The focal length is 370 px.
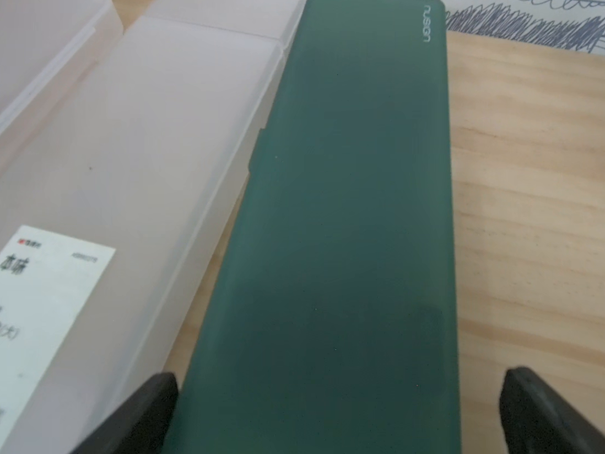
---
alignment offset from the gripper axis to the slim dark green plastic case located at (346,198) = right by 2 mm, up by 30 mm
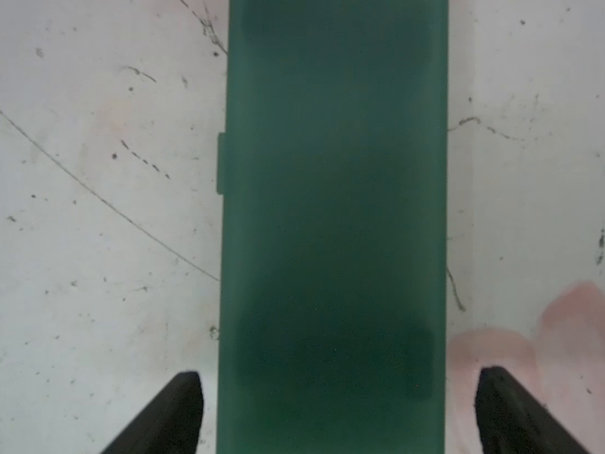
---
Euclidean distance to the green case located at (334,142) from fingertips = 63 mm
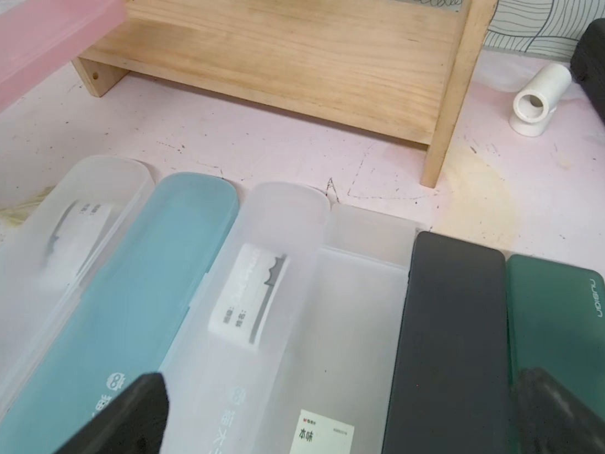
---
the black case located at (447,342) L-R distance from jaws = right by 71 mm
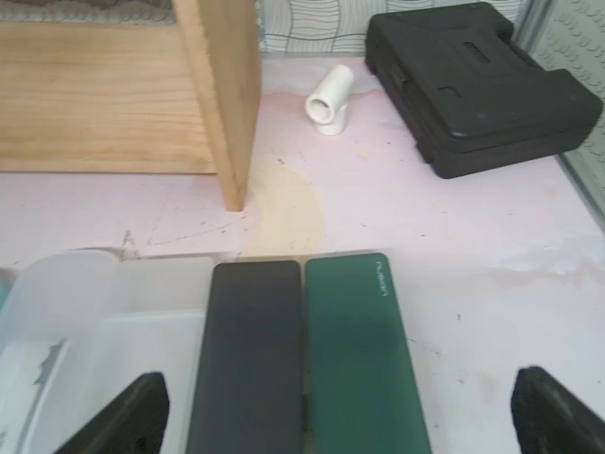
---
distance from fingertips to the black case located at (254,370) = 167 mm
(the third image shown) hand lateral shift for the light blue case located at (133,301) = left by 149 mm
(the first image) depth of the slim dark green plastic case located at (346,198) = 118 mm
